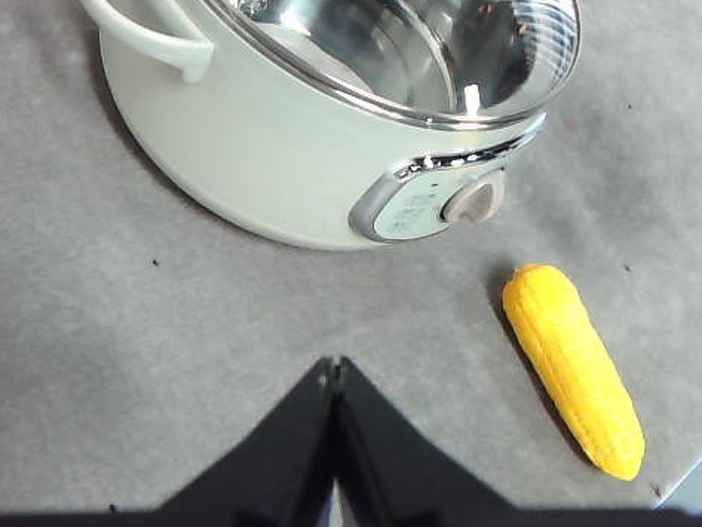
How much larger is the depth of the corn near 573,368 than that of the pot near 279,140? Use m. 0.106
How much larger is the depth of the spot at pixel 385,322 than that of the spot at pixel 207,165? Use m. 0.073
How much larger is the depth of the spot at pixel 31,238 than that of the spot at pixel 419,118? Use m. 0.050
